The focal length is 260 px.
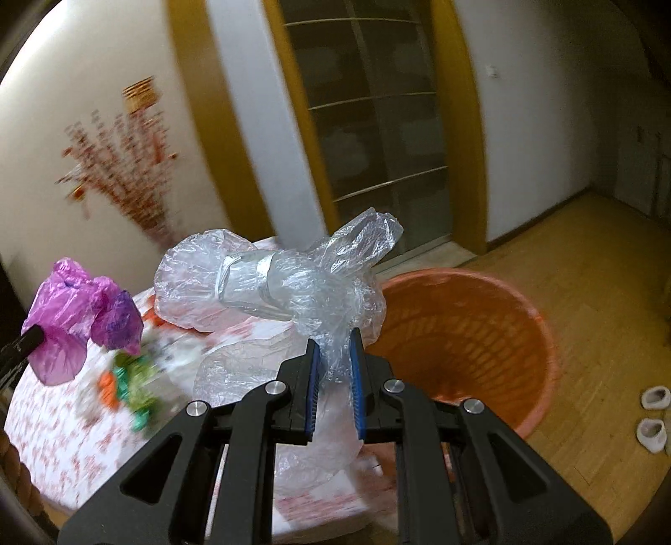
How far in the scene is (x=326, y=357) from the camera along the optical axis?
0.364 feet

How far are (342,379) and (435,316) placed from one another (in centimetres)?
31.2

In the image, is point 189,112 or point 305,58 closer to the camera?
point 189,112

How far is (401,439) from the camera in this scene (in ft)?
0.196

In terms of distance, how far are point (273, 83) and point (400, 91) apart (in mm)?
775

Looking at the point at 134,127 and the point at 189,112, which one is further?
the point at 189,112

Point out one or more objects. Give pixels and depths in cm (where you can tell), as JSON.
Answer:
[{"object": "yellow-framed glass door", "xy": [369, 138]}, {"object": "wooden floor", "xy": [587, 294]}, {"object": "orange basket", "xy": [474, 344], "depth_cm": 34.3}, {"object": "clear plastic bag", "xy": [277, 285]}]

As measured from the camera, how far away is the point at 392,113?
1.202 metres

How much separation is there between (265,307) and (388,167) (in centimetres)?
140.0

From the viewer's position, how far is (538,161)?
134.5cm

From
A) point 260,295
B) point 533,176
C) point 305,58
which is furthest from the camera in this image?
point 533,176

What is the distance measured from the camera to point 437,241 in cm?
169.9

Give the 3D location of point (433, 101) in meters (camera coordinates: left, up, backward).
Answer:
(-0.589, 1.029, -1.223)

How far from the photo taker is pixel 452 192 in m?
1.505

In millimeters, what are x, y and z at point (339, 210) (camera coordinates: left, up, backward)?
(-23, 340, -1375)

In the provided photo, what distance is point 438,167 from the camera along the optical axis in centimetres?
143.7

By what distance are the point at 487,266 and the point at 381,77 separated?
1.277 metres

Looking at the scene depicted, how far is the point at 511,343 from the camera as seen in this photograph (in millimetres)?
258
